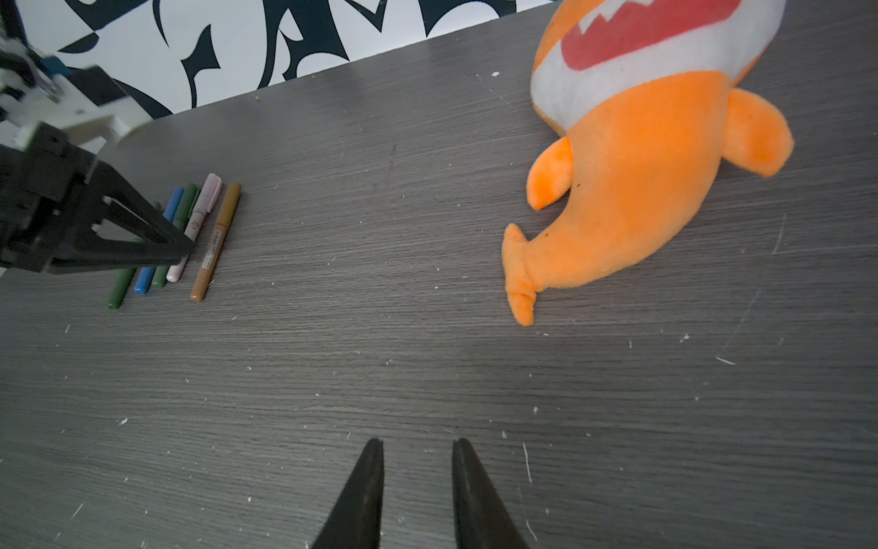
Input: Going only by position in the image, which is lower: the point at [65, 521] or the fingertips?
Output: The point at [65, 521]
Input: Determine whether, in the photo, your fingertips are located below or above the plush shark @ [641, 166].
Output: Below
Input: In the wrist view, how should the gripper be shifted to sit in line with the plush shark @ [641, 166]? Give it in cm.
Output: Right: 12 centimeters, up: 6 centimeters
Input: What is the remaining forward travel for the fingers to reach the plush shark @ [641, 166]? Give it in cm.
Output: 10 centimeters
